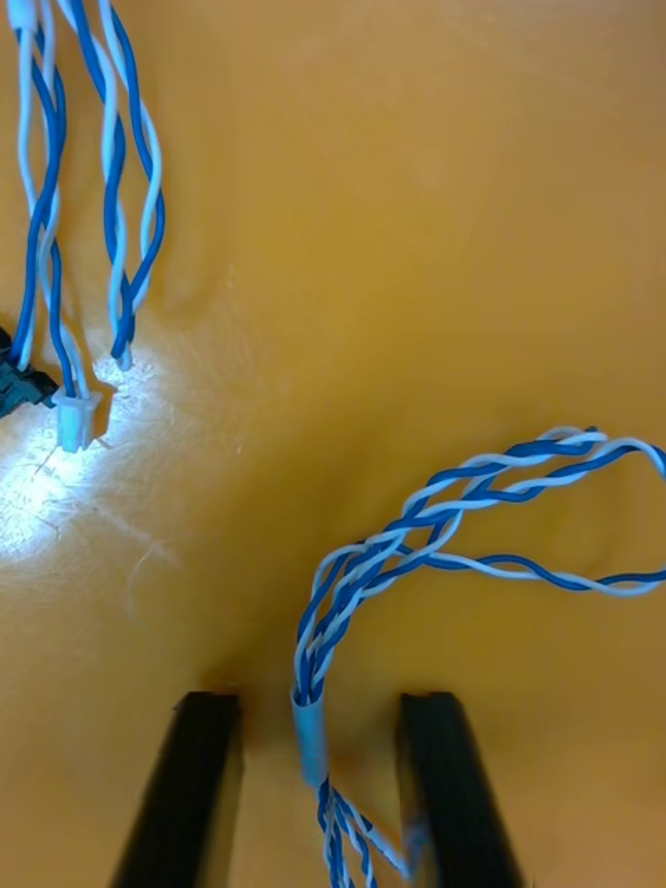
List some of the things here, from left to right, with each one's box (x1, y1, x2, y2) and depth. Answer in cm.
1. blue white twisted cable: [7, 0, 89, 398], 6.2 cm
2. blue white twisted cable: [58, 0, 165, 369], 6.4 cm
3. blue white twisted cable: [293, 427, 666, 888], 7.8 cm

